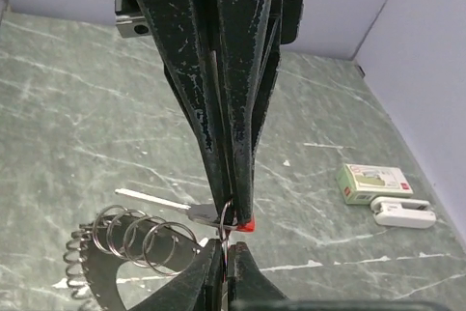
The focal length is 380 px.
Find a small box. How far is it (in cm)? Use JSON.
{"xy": [363, 183], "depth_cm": 57.9}
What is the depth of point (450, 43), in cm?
66.6
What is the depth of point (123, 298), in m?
0.407
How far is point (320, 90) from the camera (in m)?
0.770
